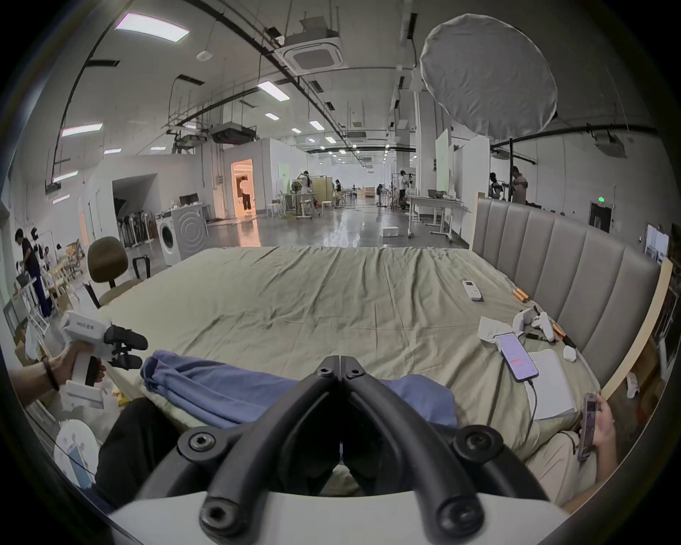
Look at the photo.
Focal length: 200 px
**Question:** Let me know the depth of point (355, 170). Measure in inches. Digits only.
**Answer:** 280.5

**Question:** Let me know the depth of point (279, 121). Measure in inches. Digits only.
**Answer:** 248.4

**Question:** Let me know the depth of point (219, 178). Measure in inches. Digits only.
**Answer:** 255.4

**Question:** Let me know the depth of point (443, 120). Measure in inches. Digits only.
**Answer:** 173.6

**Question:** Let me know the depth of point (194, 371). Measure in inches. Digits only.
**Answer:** 13.6

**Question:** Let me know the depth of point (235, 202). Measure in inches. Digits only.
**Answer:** 275.4

